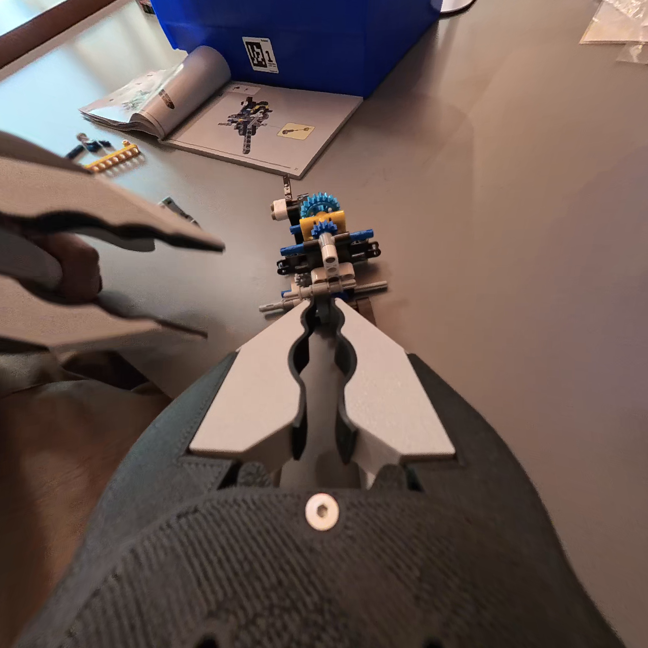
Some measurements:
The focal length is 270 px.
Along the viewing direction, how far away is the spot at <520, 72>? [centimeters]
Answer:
26.2 cm or so.
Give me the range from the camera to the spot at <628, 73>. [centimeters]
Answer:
23.6 cm.
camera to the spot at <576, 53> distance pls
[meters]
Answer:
Looks like 0.260 m.
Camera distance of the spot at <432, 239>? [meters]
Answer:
0.195 m.
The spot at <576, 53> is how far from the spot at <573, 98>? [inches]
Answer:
The distance is about 3.0 in.
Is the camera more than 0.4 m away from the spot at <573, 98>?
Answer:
no
